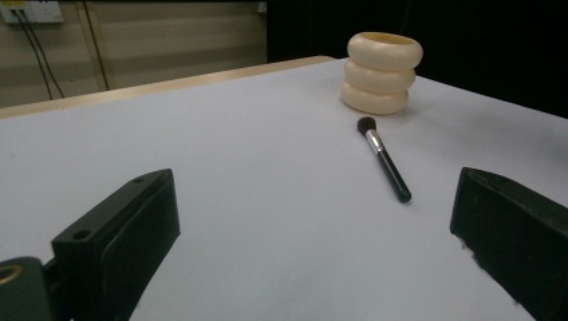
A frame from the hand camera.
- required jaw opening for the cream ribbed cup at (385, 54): 9.9 cm
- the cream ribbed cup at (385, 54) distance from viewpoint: 37.4 cm
